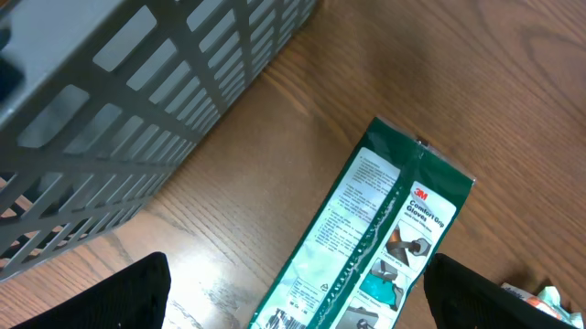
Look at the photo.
Depth reading at the grey basket at 137,110? Give it in mm. A rough figure will do. About 141 millimeters from the camera.
Give me the range from the camera to the surface at 486,100. Give it in mm. A rough figure will do. Maybe 357 millimeters.
Depth-wise, the surface at 141,67 or the surface at 456,106: which comes first? The surface at 141,67, it seems.
how much deeper in the frame is the surface at 556,86 than the surface at 135,198
Give it in mm. A rough figure will do. Depth difference is 113 millimeters.
How much distance separates the camera from the surface at 177,307? Give it in mm. A rough figure will do. The surface at 177,307 sits about 317 millimeters away.
